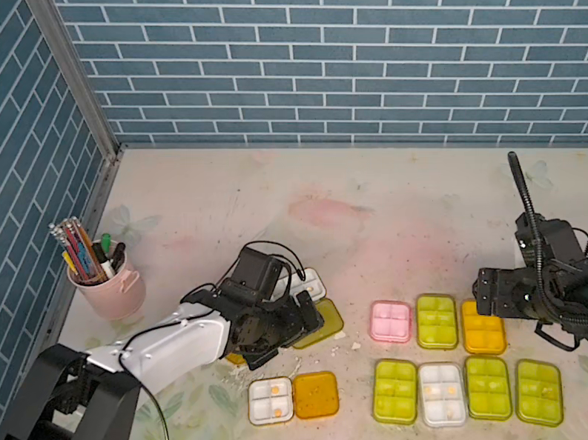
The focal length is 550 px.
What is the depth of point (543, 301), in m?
0.619
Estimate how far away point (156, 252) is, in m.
1.062
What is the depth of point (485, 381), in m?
0.886
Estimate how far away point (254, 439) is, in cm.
83.8
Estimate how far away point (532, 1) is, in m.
1.000
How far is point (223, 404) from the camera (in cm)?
87.0
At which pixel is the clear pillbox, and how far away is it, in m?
(441, 385), 0.880 m
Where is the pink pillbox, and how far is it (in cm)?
(388, 322), 94.9 cm
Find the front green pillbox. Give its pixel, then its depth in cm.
(395, 380), 88.2 cm
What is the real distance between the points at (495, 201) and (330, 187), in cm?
34.9
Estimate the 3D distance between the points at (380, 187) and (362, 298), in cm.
27.3
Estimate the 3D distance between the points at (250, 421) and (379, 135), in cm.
67.6
